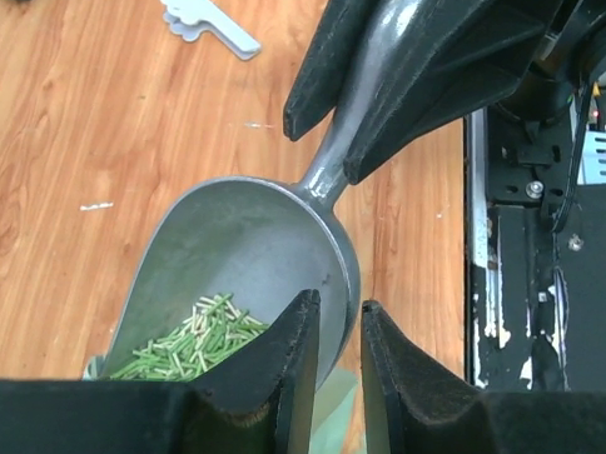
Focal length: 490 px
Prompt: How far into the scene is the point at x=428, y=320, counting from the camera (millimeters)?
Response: ~348mm.

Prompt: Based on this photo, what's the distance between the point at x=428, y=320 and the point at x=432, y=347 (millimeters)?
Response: ~19mm.

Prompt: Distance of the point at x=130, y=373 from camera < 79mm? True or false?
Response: False.

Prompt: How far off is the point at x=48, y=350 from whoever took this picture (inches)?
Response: ~14.4in.

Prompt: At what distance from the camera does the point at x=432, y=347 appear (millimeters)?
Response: ~341mm.

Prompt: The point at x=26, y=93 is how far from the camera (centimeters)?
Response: ~45.7cm.

